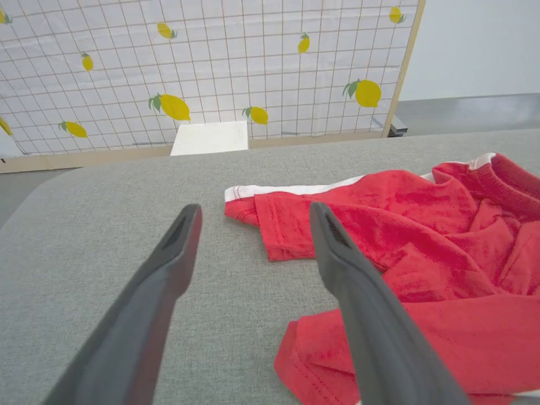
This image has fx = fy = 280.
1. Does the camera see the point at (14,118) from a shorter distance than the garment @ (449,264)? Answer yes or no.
no
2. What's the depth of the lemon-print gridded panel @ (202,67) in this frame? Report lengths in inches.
about 28.9 inches
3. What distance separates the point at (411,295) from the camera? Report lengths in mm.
about 202 millimeters
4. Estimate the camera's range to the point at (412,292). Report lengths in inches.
about 8.0 inches
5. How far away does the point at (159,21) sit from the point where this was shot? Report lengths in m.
about 0.640 meters
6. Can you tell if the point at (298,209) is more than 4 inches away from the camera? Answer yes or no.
yes
